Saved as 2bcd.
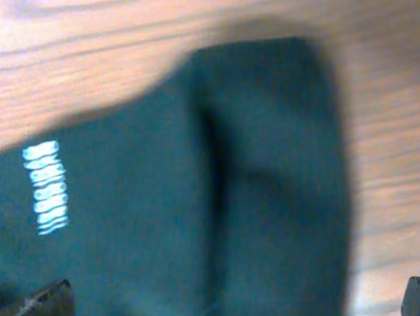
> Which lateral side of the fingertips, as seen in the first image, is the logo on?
left
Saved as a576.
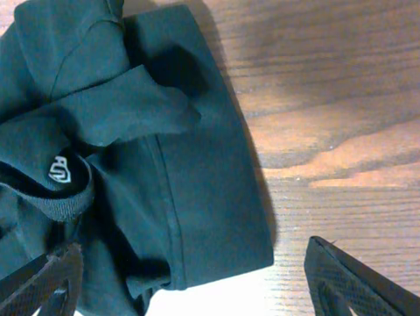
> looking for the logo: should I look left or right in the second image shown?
left
